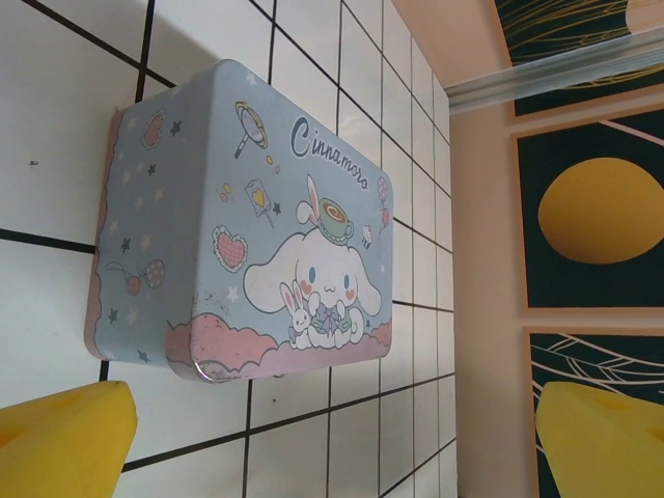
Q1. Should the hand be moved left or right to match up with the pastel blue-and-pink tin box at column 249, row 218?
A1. Horizontally, the pastel blue-and-pink tin box is offset from the gripper to the left.

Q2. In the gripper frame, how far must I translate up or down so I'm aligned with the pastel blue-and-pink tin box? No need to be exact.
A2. The TCP, moving up or down in the tool frame to center on the pastel blue-and-pink tin box, needs to go 9 mm up.

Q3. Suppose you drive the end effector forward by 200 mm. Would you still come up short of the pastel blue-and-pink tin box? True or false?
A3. False

